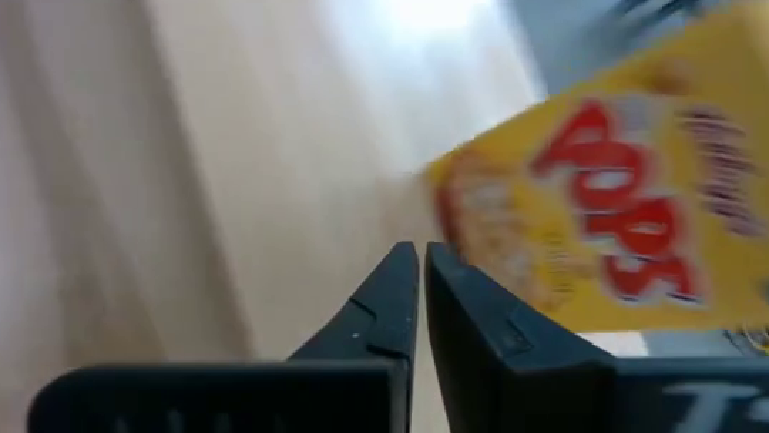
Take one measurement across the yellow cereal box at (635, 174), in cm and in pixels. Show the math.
Actual size ≈ 8.1 cm
Opposite edges: (635, 56), (635, 328)
Apparent size = 328 - 56 = 272 px
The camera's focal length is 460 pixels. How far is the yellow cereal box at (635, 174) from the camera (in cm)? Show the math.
Depth = focal length · actual size / apparent size = 460 · 8.1 / 272 = 13.7 cm
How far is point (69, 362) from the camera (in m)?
0.15
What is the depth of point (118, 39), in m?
0.19
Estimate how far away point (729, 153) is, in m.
0.12
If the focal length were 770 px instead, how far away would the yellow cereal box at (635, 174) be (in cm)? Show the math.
Depth = focal length · actual size / apparent size = 770 · 8.1 / 272 = 22.9 cm
